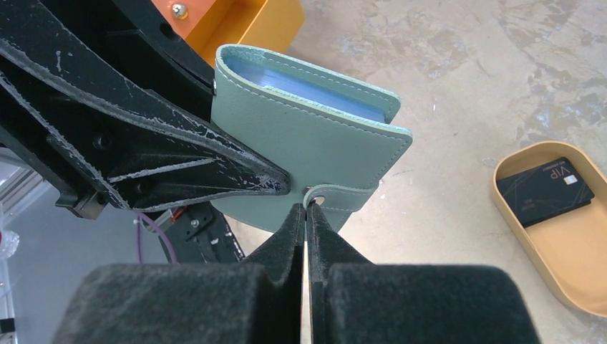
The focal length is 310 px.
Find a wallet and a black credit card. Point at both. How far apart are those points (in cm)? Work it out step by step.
Wallet: pixel (311, 116), depth ≈ 11.3 cm
Black credit card: pixel (545, 191), depth ≈ 36.5 cm
Difference in the image plane ≈ 28.2 cm
Depth difference = 36.5 − 11.3 = 25.2 cm
Total distance = √(difference in the image plane² + depth difference²) = √(28.2² + 25.2²) = 37.8 cm
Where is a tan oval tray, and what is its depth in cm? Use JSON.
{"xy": [563, 243], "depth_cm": 35.9}
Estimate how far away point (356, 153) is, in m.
0.123
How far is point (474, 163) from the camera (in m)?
0.424
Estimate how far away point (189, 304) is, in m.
0.032
